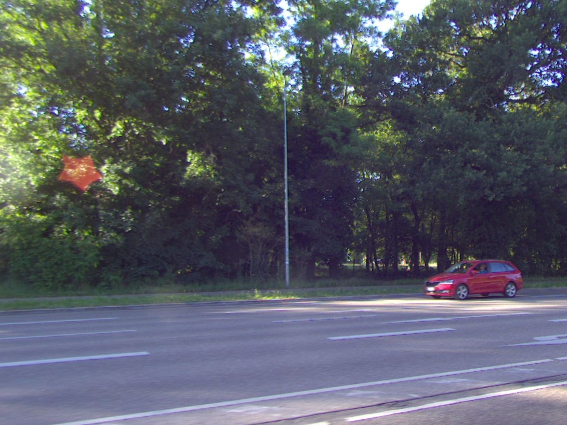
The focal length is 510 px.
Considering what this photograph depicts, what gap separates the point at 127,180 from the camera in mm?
20807

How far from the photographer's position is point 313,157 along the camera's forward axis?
1103 inches

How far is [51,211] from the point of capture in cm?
2643

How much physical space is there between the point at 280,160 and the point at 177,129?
28.4 ft

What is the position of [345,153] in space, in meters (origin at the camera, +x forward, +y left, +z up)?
(24.82, -3.02, 2.76)

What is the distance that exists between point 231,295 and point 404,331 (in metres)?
10.6

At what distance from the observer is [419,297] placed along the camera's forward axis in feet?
60.2

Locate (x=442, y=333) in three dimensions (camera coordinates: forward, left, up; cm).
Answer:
(901, -292, -213)

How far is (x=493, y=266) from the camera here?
19.7 m

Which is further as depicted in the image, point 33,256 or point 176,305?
point 33,256

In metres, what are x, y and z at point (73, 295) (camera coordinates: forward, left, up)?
(18.28, 7.11, -2.76)

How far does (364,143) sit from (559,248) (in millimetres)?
18886

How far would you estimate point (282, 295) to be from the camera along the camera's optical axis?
19458 millimetres

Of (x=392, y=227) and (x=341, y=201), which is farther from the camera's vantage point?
(x=392, y=227)

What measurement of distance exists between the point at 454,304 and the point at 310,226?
12.1 metres

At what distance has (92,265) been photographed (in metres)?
23.3

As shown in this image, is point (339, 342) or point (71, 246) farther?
point (71, 246)

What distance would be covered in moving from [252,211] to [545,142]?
14.9m

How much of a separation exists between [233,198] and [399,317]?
52.8 feet

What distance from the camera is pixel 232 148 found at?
23854 mm

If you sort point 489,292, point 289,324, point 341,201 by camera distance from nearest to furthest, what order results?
1. point 289,324
2. point 489,292
3. point 341,201

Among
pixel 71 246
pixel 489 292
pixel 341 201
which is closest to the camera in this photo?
pixel 489 292

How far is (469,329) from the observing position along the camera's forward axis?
31.4 ft
